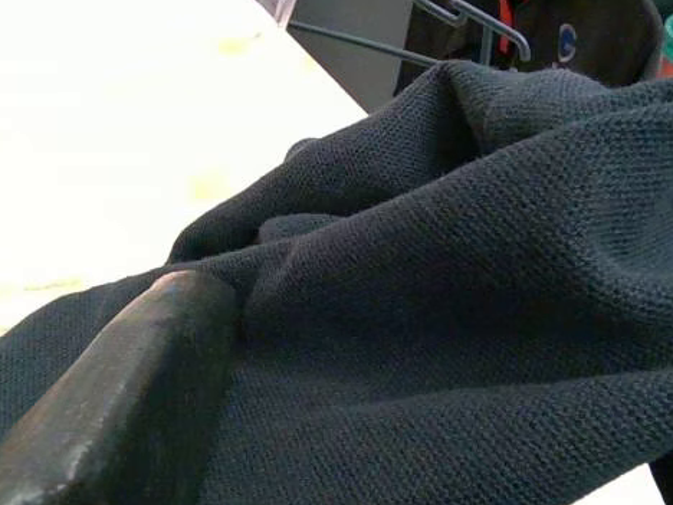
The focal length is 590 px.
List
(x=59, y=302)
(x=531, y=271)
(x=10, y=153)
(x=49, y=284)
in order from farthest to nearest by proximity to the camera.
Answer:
(x=10, y=153) → (x=49, y=284) → (x=59, y=302) → (x=531, y=271)

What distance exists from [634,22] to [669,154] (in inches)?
24.19

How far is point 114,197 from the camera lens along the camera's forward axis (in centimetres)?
27.6

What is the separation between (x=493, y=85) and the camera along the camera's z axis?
8.7cm

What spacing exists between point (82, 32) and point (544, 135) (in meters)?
0.420

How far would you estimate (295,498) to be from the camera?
69mm

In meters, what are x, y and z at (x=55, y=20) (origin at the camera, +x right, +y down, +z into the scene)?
(-0.197, -0.163, 0.429)

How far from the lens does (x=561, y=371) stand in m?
0.067

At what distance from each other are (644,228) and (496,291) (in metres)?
0.019

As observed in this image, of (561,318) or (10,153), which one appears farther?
(10,153)

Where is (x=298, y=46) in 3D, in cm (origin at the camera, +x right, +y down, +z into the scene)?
(-2.3, -12.8, 36.9)

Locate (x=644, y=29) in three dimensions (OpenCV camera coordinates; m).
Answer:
(0.313, -0.227, 0.571)

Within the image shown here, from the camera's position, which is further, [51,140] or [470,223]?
[51,140]

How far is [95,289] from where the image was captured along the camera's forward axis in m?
0.121

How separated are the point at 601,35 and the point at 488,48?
12.8 centimetres

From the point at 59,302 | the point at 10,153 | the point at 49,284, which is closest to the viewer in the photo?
the point at 59,302

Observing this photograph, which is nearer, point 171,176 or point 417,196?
point 417,196

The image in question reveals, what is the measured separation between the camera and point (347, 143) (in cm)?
10.4

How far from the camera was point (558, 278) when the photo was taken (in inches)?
2.49

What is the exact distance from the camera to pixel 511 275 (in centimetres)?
6.6

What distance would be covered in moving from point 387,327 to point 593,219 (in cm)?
3.3

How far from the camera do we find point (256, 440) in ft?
0.263
